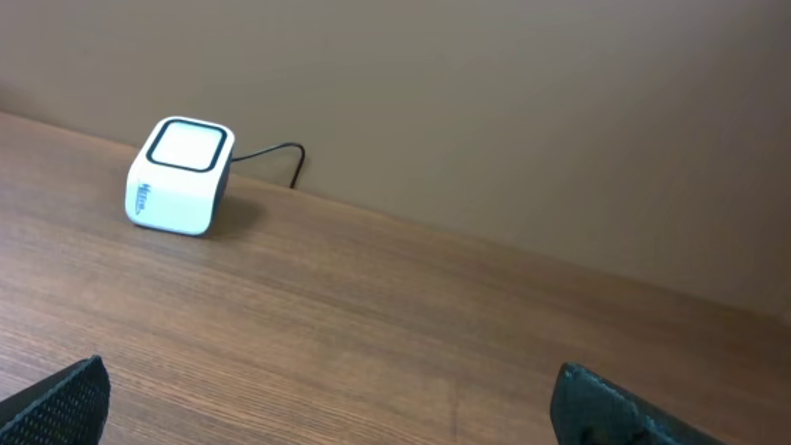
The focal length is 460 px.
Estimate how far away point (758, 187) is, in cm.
52.8
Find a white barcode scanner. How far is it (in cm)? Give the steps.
Position in the image: (181, 166)
Endpoints: (132, 165), (226, 184)
Span in the image = sqrt((226 - 132)^2 + (184 - 165)^2) = 96 px
Real span ≈ 9.3 cm
Depth = focal length * real span / span in the image = 460 * 9.3 / 96 = 44.6 cm
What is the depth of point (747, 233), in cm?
55.1
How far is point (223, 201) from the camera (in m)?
0.56
